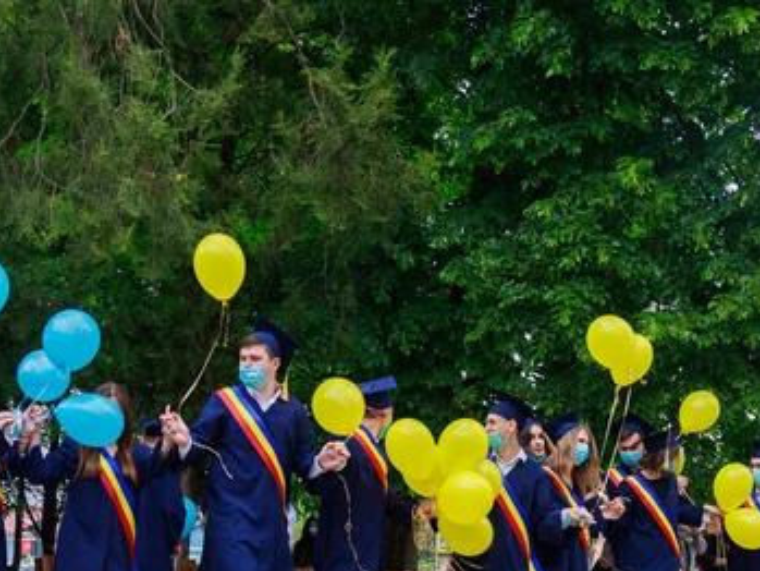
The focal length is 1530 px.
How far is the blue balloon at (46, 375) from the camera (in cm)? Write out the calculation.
Opposite edges: (21, 360), (61, 397)
True size ≈ 30.2 cm
Size in pixels = sqrt((61 - 21)^2 + (397 - 360)^2) = 54 px
Depth = focal length * true size / size in pixels = 1530 * 30.2 / 54 = 855.7 cm
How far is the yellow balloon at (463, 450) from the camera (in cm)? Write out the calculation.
Opposite edges: (463, 418), (463, 472)
True size ≈ 30.3 cm
Size in pixels = 472 - 418 = 54 px
Depth = focal length * true size / size in pixels = 1530 * 30.3 / 54 = 858.5 cm
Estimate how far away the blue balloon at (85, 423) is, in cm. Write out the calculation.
Opposite edges: (56, 420), (124, 420)
True size ≈ 36.0 cm
Size in pixels = 124 - 56 = 68 px
Depth = focal length * true size / size in pixels = 1530 * 36.0 / 68 = 810.0 cm
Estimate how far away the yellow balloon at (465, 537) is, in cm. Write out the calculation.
Opposite edges: (439, 536), (493, 536)
True size ≈ 32.1 cm
Size in pixels = 493 - 439 = 54 px
Depth = focal length * true size / size in pixels = 1530 * 32.1 / 54 = 909.5 cm
